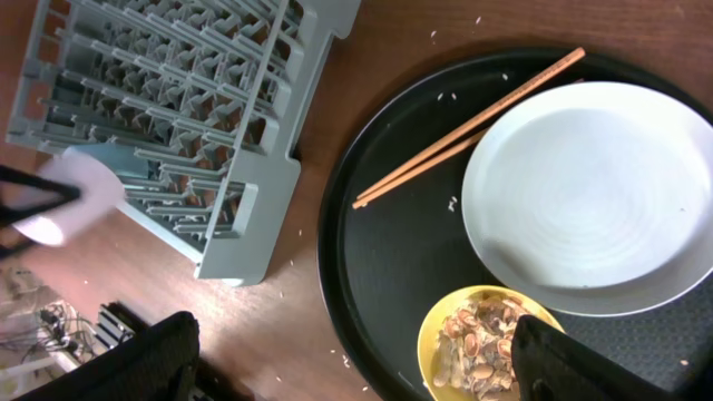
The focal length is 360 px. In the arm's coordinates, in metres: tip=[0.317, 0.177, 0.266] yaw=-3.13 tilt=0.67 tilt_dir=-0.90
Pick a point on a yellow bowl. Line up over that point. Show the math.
Yellow bowl: pixel (447, 305)
Spot straight below the gripper: (478, 262)
Error right in the picture: about -0.027 m
Error up in the picture: about -0.040 m
Picture right, in the arm's axes = (cos(yaw), sin(yaw)) = (cos(-3.13), sin(-3.13)) = (-1.000, -0.012)
Picture up, in the arm's axes = (-sin(yaw), cos(yaw)) = (0.012, -1.000)
Move = error right * picture right + error up * picture up = -0.027 * (-1.000, -0.012) + (-0.040) * (0.012, -1.000) = (0.027, 0.040) m
New position = tip + move = (0.317, 0.177) + (0.027, 0.040) = (0.344, 0.217) m
Distance to move = sqrt(0.027^2 + 0.040^2) = 0.048 m
Lined up already (within 0.02 m)? 0.048 >= 0.02, so no
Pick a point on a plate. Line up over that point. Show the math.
Plate: pixel (591, 168)
Spot straight below the gripper: (478, 262)
Error right in the picture: about 0.090 m
Error up in the picture: about 0.079 m
Picture right, in the arm's axes = (cos(yaw), sin(yaw)) = (cos(-3.13), sin(-3.13)) = (-1.000, -0.012)
Picture up, in the arm's axes = (-sin(yaw), cos(yaw)) = (0.012, -1.000)
Move = error right * picture right + error up * picture up = 0.090 * (-1.000, -0.012) + 0.079 * (0.012, -1.000) = (-0.089, -0.080) m
New position = tip + move = (0.317, 0.177) + (-0.089, -0.080) = (0.228, 0.097) m
Distance to move = sqrt((-0.089)^2 + (-0.080)^2) = 0.120 m
Lined up already (within 0.02 m)? 0.120 >= 0.02, so no
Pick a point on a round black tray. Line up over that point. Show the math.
Round black tray: pixel (397, 255)
Spot straight below the gripper: (478, 262)
Error right in the picture: about -0.085 m
Error up in the picture: about 0.002 m
Picture right, in the arm's axes = (cos(yaw), sin(yaw)) = (cos(-3.13), sin(-3.13)) = (-1.000, -0.012)
Picture up, in the arm's axes = (-sin(yaw), cos(yaw)) = (0.012, -1.000)
Move = error right * picture right + error up * picture up = -0.085 * (-1.000, -0.012) + 0.002 * (0.012, -1.000) = (0.085, -0.001) m
New position = tip + move = (0.317, 0.177) + (0.085, -0.001) = (0.402, 0.176) m
Distance to move = sqrt(0.085^2 + (-0.001)^2) = 0.085 m
Lined up already (within 0.02 m)? 0.085 >= 0.02, so no
